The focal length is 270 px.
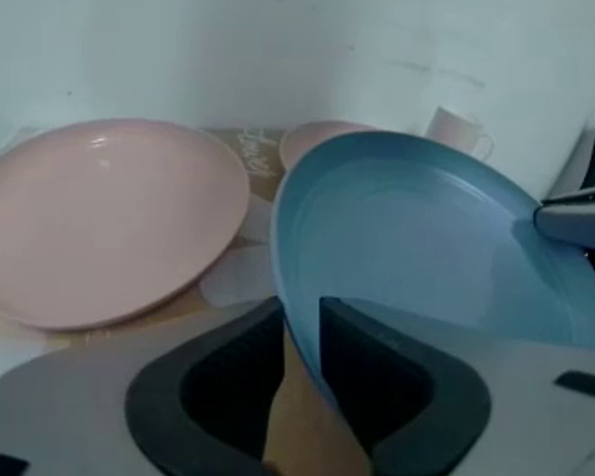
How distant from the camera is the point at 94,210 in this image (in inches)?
8.12

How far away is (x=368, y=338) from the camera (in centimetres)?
8.1

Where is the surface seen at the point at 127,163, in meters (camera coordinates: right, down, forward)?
(-0.176, -0.070, 0.245)

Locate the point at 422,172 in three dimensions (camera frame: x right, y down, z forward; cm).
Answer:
(9.9, -4.8, 19.9)

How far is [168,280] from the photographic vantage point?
0.167 meters

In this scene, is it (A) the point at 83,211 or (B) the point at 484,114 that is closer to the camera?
(A) the point at 83,211

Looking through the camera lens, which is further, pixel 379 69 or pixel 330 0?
pixel 379 69

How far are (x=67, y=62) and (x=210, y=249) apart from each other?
1.011ft

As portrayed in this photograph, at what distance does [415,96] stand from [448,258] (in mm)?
384

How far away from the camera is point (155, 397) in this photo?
0.168 feet

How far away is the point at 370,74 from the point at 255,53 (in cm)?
19.0

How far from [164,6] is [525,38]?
0.723m

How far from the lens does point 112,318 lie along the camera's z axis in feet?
0.426

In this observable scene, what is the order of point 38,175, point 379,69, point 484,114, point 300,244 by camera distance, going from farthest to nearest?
point 484,114, point 379,69, point 38,175, point 300,244

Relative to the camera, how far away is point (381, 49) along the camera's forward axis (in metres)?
0.342

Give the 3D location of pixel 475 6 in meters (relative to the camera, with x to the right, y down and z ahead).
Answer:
(0.326, -0.388, 0.317)

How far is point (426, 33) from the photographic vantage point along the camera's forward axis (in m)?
0.339

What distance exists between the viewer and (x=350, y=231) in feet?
0.522

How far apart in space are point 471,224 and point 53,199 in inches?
13.77

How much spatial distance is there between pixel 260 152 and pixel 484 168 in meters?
0.250

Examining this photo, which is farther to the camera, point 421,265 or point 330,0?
point 330,0

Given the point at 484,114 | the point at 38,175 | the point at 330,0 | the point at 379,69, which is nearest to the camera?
the point at 38,175

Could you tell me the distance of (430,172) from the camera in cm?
20.2
